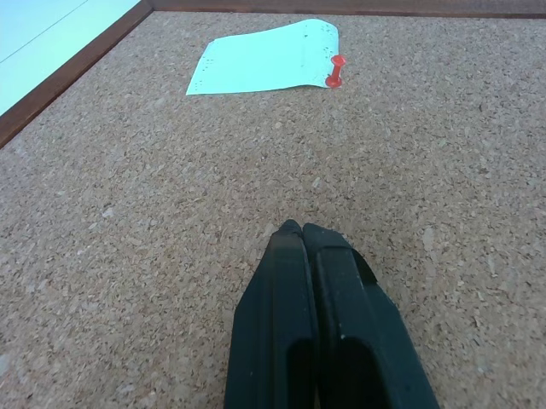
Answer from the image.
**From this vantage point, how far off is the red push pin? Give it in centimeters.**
15.5 centimetres

